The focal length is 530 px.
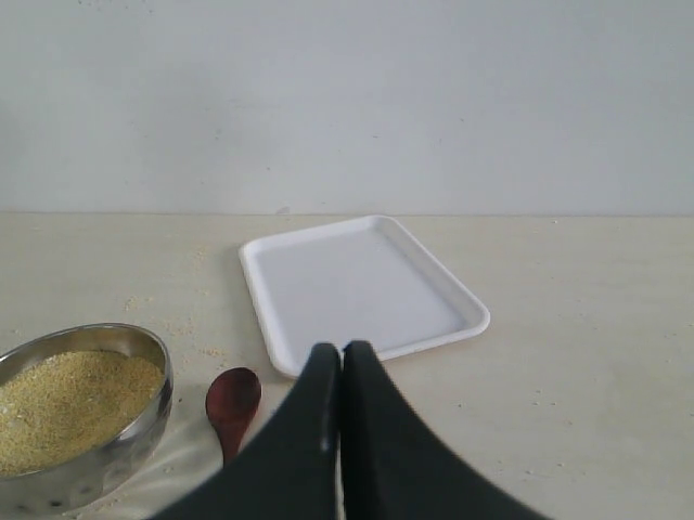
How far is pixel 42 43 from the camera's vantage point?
643 mm

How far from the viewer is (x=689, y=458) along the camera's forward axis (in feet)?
1.121

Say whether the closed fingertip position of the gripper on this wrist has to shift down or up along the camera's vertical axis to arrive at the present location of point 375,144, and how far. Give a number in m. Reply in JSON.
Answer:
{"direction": "up", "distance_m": 0.146}

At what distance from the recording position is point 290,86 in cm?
62.9

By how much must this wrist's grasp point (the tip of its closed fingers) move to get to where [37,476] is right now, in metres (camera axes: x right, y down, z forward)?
(-0.161, 0.094, 0.164)

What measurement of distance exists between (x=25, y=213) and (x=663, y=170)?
84.8 cm

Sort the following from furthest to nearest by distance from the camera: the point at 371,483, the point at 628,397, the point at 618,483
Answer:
the point at 628,397 → the point at 618,483 → the point at 371,483

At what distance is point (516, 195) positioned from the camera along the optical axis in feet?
2.168

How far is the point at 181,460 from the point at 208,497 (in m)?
0.340

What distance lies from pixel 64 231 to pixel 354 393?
0.735 meters

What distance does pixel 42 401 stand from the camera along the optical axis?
367mm

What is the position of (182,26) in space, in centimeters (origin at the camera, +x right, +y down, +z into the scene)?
(-18.3, -23.9, 61.0)

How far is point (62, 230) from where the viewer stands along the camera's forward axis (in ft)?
2.375

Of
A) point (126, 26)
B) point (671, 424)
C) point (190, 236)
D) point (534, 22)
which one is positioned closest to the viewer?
point (671, 424)

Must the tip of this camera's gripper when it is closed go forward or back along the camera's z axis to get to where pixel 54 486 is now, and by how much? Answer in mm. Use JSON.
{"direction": "forward", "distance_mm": 173}

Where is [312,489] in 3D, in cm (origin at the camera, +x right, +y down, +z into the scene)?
(-0.4, 3.0, 6.5)

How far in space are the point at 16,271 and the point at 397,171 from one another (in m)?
0.464

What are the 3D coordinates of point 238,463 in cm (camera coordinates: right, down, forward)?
(-1.4, 3.0, 7.1)

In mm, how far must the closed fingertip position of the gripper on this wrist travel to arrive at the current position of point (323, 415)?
35

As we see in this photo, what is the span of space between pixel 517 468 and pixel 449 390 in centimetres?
7.8

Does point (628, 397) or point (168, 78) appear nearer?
point (628, 397)

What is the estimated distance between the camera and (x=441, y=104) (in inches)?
24.21

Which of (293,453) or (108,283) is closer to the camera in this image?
(293,453)

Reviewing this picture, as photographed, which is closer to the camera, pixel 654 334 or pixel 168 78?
pixel 654 334

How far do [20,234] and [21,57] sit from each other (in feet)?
0.748

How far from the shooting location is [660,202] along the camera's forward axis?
0.639 meters

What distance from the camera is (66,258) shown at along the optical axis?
2.132 ft
